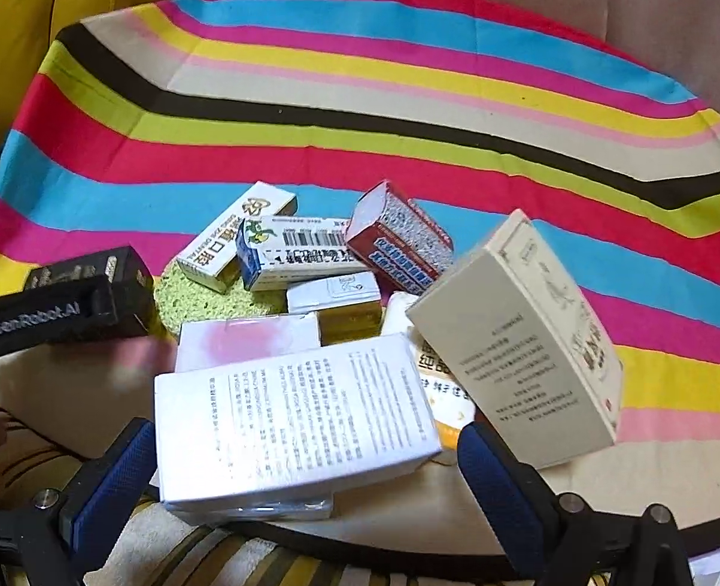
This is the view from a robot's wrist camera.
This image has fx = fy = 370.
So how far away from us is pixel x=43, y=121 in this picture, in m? 0.228 metres
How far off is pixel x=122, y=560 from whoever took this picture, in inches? 3.7 inches
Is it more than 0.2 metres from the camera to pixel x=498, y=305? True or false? false
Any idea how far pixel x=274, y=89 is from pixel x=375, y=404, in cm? 40.4 centimetres
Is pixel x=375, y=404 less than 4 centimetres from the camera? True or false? false
